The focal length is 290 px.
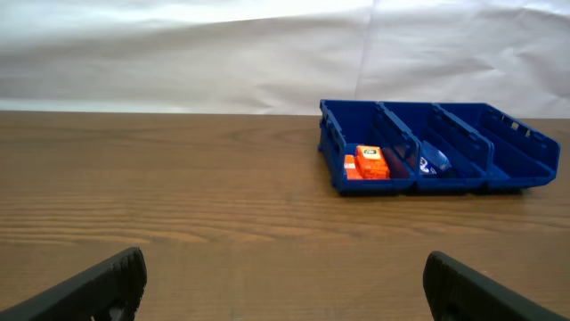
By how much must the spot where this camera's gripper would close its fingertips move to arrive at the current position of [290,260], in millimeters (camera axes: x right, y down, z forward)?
(12, 67, 201)

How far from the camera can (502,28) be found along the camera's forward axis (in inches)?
21.68

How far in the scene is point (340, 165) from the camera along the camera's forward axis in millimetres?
370

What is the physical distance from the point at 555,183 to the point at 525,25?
0.319 m

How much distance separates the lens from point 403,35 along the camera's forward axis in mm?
542

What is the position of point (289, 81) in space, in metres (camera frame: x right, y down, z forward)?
(0.021, -0.159, 0.576)

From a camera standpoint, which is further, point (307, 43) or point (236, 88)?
point (236, 88)

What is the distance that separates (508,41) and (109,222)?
753mm

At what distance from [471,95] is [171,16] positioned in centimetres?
62.7

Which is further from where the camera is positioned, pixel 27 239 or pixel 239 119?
pixel 239 119

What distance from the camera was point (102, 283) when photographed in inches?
3.09

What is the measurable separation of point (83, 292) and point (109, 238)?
0.278m

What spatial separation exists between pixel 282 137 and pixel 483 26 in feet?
1.437

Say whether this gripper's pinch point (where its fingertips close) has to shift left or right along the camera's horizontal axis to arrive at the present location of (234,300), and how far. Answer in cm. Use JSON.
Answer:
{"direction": "left", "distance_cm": 4.0}

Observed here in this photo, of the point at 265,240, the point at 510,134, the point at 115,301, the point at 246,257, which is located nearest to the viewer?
the point at 115,301

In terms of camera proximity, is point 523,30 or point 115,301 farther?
point 523,30

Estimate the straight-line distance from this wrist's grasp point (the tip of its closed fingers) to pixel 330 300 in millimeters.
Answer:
196

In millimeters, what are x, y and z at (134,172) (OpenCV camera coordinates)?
(-208, 16, 416)

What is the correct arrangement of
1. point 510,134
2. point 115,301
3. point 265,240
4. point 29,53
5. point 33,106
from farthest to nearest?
point 33,106, point 29,53, point 510,134, point 265,240, point 115,301

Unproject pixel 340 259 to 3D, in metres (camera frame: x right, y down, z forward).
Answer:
(0.065, 0.103, 0.301)

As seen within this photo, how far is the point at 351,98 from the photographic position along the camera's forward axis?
60.3cm

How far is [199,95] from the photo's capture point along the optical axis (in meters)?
0.583

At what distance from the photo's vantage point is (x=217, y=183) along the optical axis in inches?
15.92

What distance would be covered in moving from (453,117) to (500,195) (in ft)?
0.426

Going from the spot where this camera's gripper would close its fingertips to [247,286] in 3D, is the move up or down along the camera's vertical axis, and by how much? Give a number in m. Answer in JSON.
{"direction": "down", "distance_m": 0.082}

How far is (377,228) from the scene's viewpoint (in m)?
0.342

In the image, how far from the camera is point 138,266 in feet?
0.315
